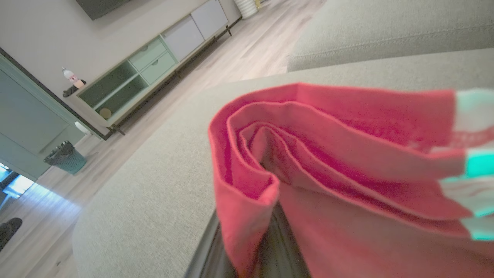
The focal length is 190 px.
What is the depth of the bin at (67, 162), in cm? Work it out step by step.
Physical size ≈ 26.7 cm
Edges: (54, 149), (77, 172)
Size in the image = √((77 - 54)² + (172 - 149)²) = 33 px
Depth = focal length × physical size / size in the image = 190 × 26.7 / 33 = 153.7 cm
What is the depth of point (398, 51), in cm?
34.0
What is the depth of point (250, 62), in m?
1.57
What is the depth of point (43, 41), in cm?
144.4
